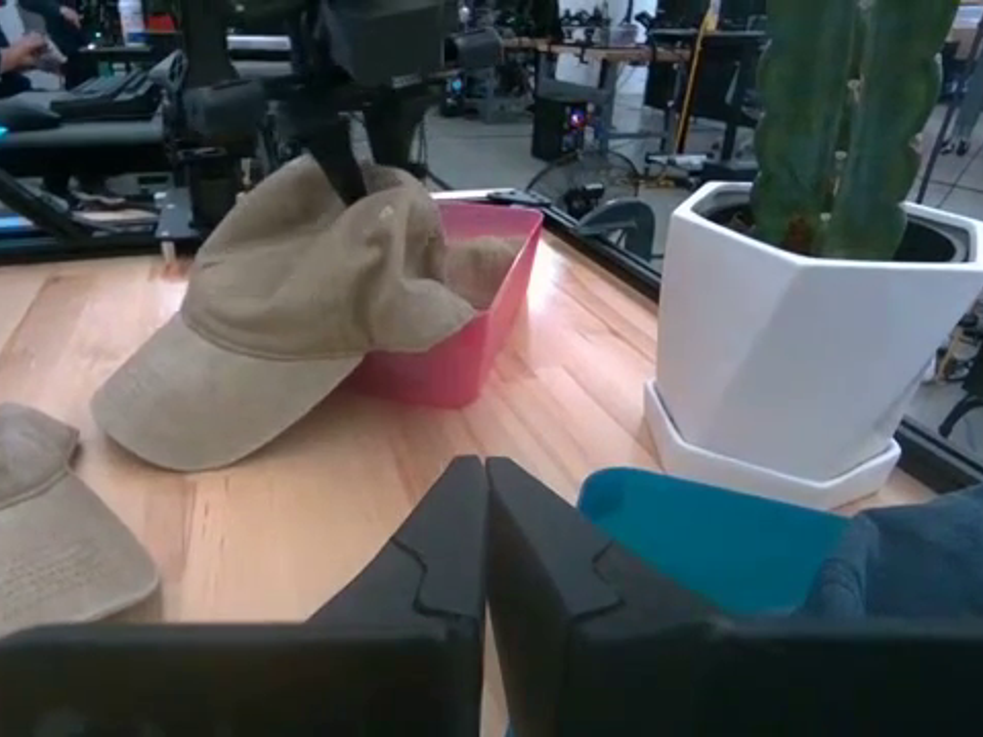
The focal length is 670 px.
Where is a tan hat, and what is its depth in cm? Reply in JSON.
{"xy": [316, 289], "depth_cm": 34.9}
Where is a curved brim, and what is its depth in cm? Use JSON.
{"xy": [193, 402], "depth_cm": 37.2}
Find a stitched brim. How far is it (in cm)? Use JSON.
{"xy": [44, 564], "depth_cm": 28.3}
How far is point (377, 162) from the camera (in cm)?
41.0
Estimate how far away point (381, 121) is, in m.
0.389
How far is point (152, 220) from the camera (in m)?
0.744
